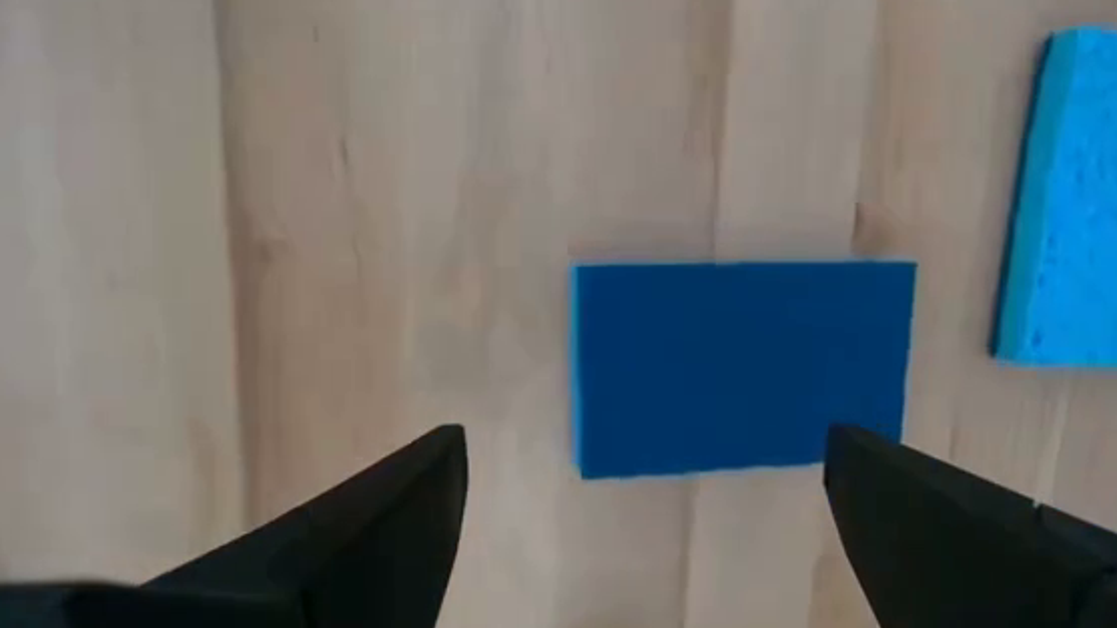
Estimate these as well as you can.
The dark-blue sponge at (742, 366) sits 0.198 metres from the camera.
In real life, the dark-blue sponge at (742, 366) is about 0.107 metres long.
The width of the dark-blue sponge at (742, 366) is 0.064 metres.
